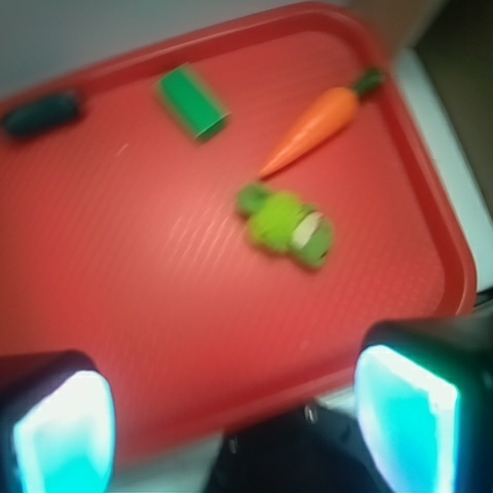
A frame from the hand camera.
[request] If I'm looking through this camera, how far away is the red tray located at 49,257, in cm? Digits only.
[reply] 26.8
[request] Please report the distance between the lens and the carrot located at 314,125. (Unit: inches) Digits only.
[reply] 10.4
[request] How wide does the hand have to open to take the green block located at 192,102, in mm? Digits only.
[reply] 34
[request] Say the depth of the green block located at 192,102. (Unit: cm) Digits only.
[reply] 27.3
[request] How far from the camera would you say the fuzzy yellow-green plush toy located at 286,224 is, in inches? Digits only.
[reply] 9.6
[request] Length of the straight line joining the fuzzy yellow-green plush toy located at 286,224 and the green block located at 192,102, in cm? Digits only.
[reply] 12.8
